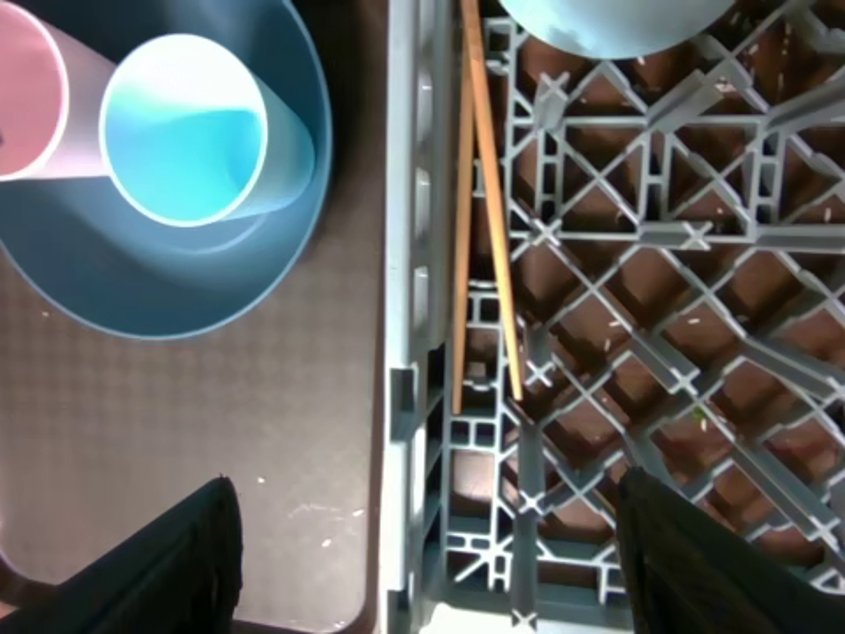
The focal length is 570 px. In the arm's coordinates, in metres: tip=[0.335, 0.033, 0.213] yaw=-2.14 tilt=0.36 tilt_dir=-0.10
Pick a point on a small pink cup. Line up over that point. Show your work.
Small pink cup: pixel (6, 64)
Spot straight below the gripper: (486, 336)
Error right in the image ≈ -0.210 m
Error up in the image ≈ 0.127 m
Image right, in the arm's axes = (cos(yaw), sin(yaw)) = (cos(-2.14), sin(-2.14)) = (-0.539, -0.842)
Image up, in the arm's axes = (-sin(yaw), cos(yaw)) = (0.842, -0.539)
Move = error right × image right + error up × image up = -0.210 × (-0.539, -0.842) + 0.127 × (0.842, -0.539) = (0.220, 0.108) m
Target = tip + move = (0.335, 0.033) + (0.220, 0.108) = (0.555, 0.141) m
Length of the move = √(0.220² + 0.108²) = 0.245 m
Lined up to begin with (within 0.02 m)? 0.245 ≥ 0.02, so no
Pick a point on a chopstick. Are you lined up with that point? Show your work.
Chopstick: pixel (476, 43)
Spot straight below the gripper: (486, 336)
Error right in the image ≈ -0.005 m
Error up in the image ≈ 0.142 m
Image right, in the arm's axes = (cos(yaw), sin(yaw)) = (cos(-2.14), sin(-2.14)) = (-0.539, -0.842)
Image up, in the arm's axes = (-sin(yaw), cos(yaw)) = (0.842, -0.539)
Move = error right × image right + error up × image up = -0.005 × (-0.539, -0.842) + 0.142 × (0.842, -0.539) = (0.122, -0.072) m
Target = tip + move = (0.335, 0.033) + (0.122, -0.072) = (0.457, -0.039) m
Length of the move = √(0.122² + (-0.072)²) = 0.142 m
Lined up (within 0.02 m)? 0.142 ≥ 0.02, so no
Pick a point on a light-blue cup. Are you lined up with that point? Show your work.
Light-blue cup: pixel (205, 140)
Spot straight below the gripper: (486, 336)
Error right in the image ≈ -0.145 m
Error up in the image ≈ 0.102 m
Image right, in the arm's axes = (cos(yaw), sin(yaw)) = (cos(-2.14), sin(-2.14)) = (-0.539, -0.842)
Image up, in the arm's axes = (-sin(yaw), cos(yaw)) = (0.842, -0.539)
Move = error right × image right + error up × image up = -0.145 × (-0.539, -0.842) + 0.102 × (0.842, -0.539) = (0.164, 0.067) m
Target = tip + move = (0.335, 0.033) + (0.164, 0.067) = (0.499, 0.100) m
Length of the move = √(0.164² + 0.067²) = 0.177 m
Lined up (within 0.02 m)? 0.177 ≥ 0.02, so no
